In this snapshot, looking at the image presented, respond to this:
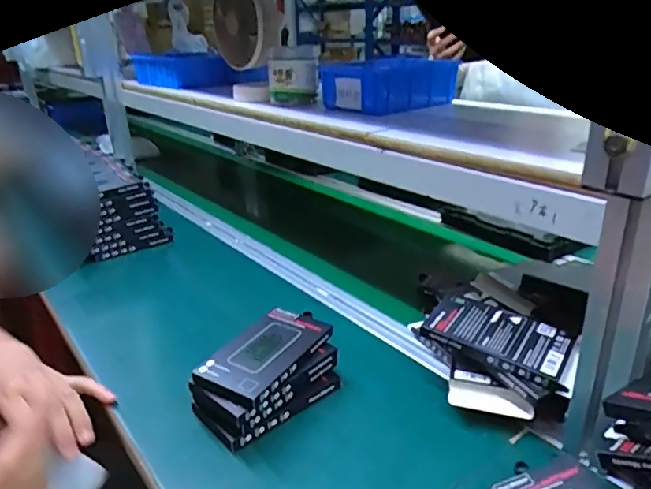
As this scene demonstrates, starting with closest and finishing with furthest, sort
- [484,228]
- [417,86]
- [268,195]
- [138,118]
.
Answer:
[417,86] → [484,228] → [268,195] → [138,118]

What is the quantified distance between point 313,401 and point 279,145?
0.785 m

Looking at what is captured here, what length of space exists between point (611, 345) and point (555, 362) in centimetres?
8.1

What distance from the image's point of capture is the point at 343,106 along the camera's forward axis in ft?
2.569

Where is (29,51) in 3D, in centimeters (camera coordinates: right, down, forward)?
(-89.9, -58.5, 159.5)

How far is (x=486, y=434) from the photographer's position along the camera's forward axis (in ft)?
1.579

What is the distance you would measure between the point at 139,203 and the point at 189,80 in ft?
1.040

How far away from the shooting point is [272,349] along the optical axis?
1.704ft

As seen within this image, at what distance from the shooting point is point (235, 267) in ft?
3.516

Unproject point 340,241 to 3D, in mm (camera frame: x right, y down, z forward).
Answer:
(46, -8, 1560)

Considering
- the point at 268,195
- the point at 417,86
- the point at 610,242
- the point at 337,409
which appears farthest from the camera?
the point at 268,195

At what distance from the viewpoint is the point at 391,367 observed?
0.603 m

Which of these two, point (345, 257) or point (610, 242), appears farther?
point (345, 257)

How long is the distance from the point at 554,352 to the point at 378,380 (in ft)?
0.601

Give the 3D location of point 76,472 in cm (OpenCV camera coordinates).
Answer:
(-25.4, 23.3, 53.6)

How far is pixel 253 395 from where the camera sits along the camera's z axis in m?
0.467

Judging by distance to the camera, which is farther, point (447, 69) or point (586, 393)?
point (447, 69)

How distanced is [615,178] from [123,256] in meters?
0.759

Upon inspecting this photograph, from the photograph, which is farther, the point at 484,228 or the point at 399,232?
the point at 399,232

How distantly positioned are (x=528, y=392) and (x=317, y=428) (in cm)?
19.6

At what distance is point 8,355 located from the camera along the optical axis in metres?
0.582

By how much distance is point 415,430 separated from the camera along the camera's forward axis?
49.6 cm

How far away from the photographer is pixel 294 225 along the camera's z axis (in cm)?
153.7
